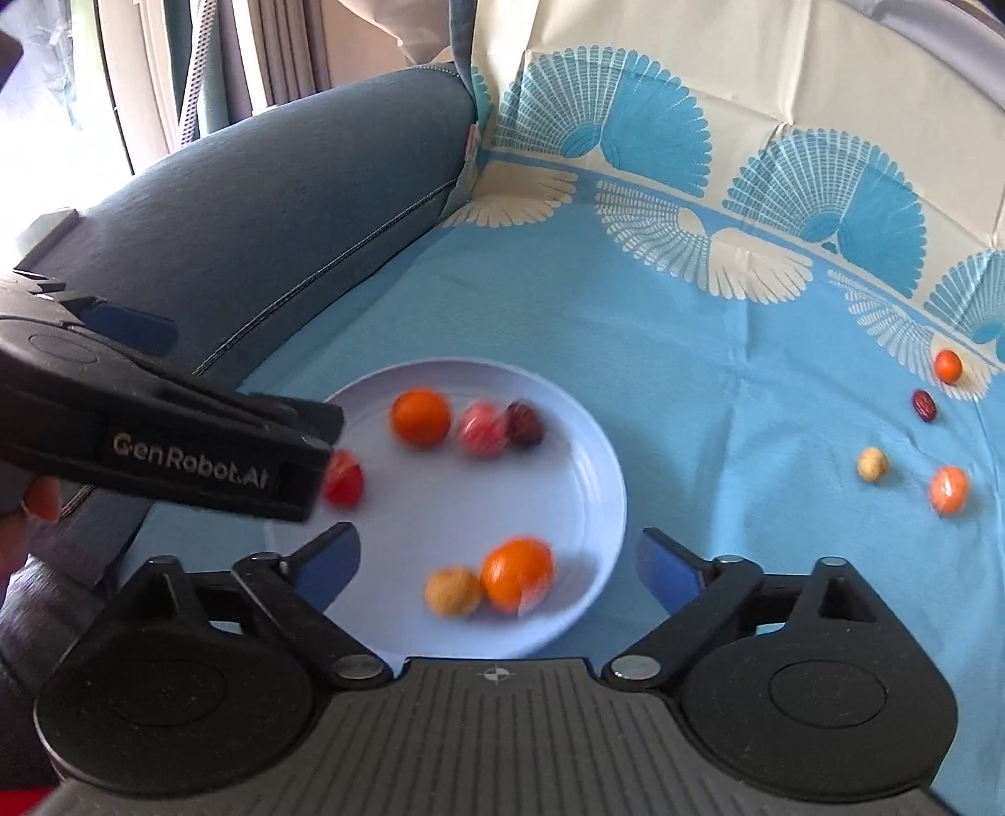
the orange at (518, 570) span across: 37 mm
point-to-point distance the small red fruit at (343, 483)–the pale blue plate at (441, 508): 57 mm
